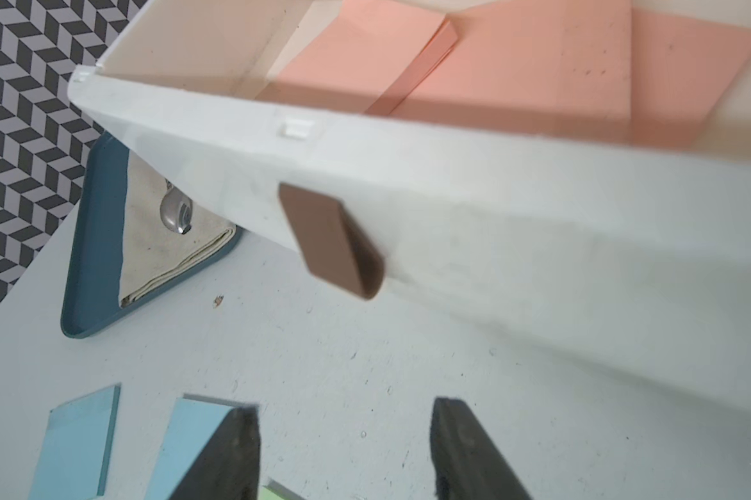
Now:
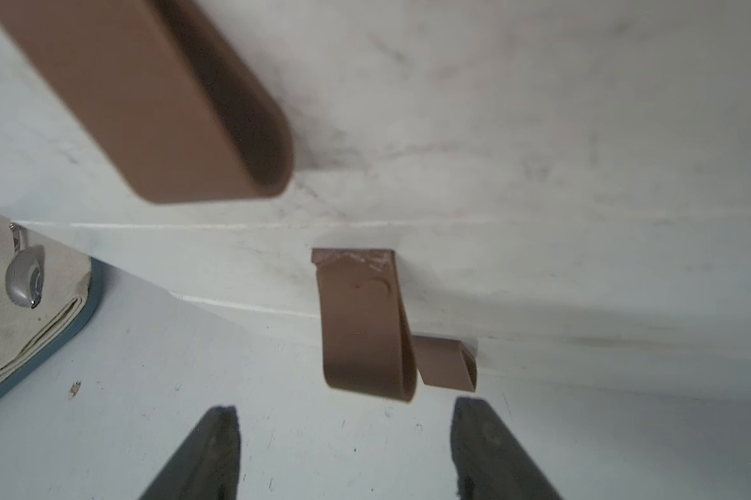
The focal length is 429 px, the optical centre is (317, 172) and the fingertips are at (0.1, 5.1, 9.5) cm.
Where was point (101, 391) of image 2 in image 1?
[241, 305]
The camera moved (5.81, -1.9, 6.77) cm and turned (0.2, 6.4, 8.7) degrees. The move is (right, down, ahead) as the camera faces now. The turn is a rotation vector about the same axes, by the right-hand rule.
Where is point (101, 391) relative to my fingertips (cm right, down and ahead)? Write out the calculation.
Same point in image 1: (241, 305)
Lens distortion: small
With the camera's turn undone = (241, 305) rotated by (-0.2, -6.4, -8.7) degrees = (212, 324)
Disparity in x = 212 − 101 = 111 px
Pixels from centre = 212 − 317 = -105 px
Depth = (focal length × move right − pixels from centre × move ahead) ÷ disparity = (429 × 5.81 − (-105) × 6.77) ÷ 111 = (2492.49 − (-710.85)) ÷ 111 = 3203.34 ÷ 111 = 28.9 cm
Right of the camera ≈ -14.8 cm
Down from the camera ≈ 13.8 cm
From the fingertips = (right, down, depth) − fingertips = (-14.8, 13.8, 28.9) − (0.1, 5.1, 9.5) = (-14.9, 8.7, 19.4) cm
Between the fingers? no
